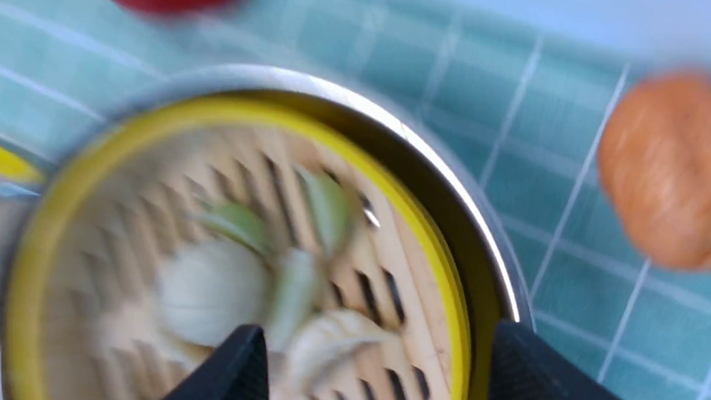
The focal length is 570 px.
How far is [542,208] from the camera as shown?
0.303 meters

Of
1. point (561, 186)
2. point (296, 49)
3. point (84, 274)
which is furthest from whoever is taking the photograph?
point (296, 49)

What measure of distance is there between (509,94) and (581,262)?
0.098 metres

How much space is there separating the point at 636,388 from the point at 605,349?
24 mm

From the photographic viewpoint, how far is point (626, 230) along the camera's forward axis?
0.277 meters

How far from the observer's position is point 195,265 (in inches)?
9.51

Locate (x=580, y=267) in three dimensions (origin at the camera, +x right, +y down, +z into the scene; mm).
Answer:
(118, 35, 297)

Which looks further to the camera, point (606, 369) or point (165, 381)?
point (606, 369)

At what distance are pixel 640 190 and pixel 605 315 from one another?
7.1 centimetres

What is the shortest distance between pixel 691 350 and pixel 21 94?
16.59 inches

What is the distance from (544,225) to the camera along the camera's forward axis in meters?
0.302

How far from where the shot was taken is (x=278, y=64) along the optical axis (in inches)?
13.50

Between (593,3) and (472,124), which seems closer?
(593,3)

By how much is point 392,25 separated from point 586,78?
0.112 meters

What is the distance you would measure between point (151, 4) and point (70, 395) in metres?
0.219

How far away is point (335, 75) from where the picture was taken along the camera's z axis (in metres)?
0.336

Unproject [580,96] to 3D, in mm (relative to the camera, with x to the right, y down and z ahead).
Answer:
(120, -55, 305)

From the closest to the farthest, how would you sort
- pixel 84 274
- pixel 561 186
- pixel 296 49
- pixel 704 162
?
1. pixel 704 162
2. pixel 84 274
3. pixel 561 186
4. pixel 296 49

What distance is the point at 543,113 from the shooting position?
30.8cm

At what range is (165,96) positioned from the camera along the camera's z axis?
0.261 meters

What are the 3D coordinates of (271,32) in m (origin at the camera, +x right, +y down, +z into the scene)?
(-0.051, -0.101, 0.346)

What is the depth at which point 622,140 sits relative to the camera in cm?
27.2
